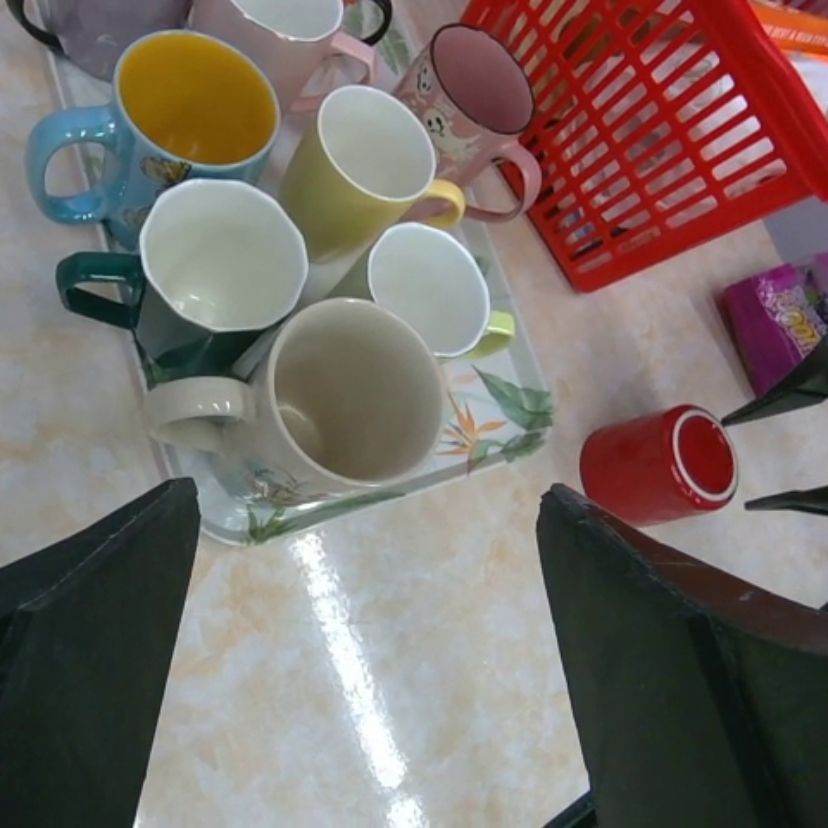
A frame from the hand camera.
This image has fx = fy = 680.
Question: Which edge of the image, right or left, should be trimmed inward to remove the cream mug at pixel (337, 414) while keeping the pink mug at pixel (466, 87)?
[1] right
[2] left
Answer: [2] left

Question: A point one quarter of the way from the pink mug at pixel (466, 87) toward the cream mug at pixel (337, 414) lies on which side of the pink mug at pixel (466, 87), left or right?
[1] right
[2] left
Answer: [2] left

